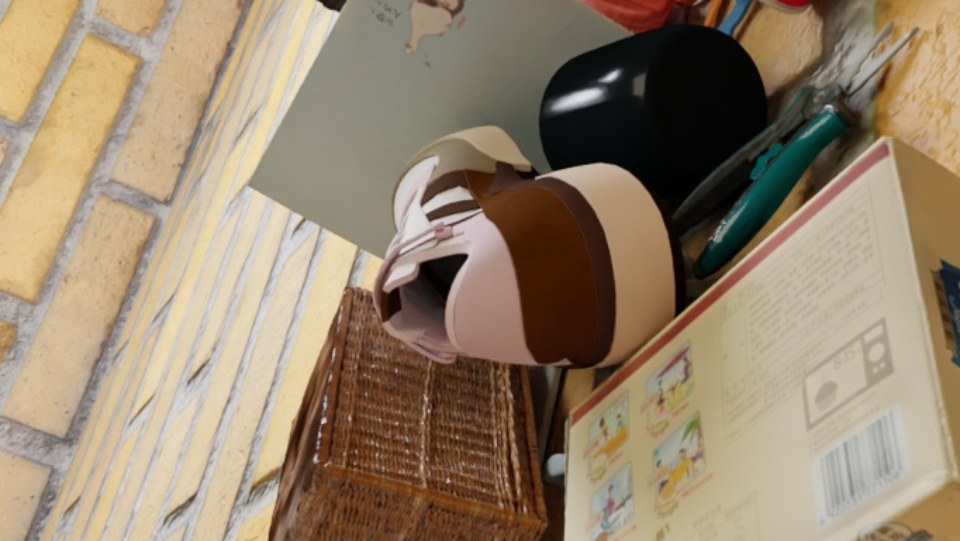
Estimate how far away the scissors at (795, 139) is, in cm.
59.2
